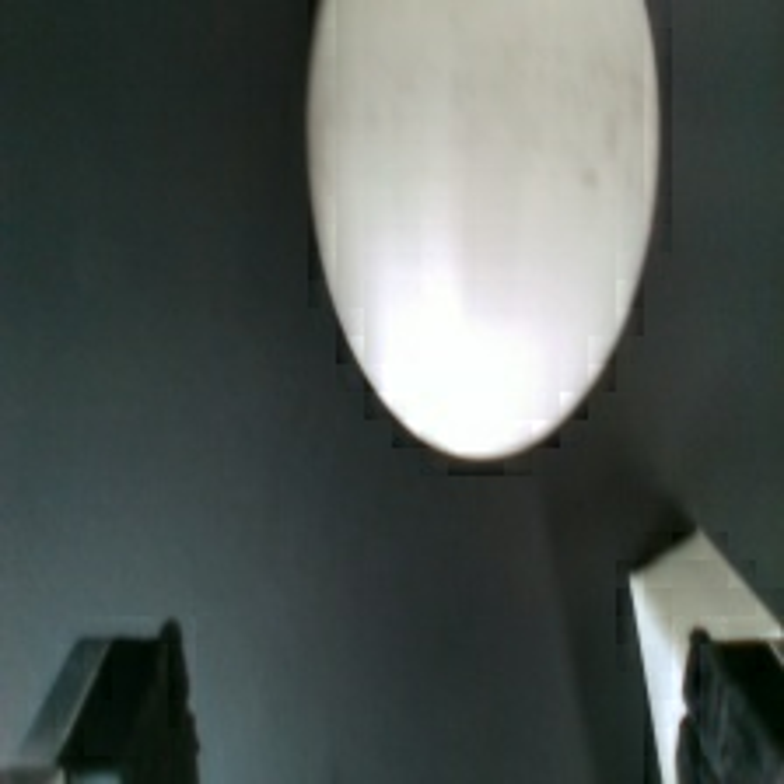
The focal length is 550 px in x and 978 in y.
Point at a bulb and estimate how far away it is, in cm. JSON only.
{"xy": [484, 211], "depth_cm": 7.8}
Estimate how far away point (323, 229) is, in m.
0.091
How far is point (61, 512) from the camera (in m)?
0.137
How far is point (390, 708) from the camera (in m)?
0.151
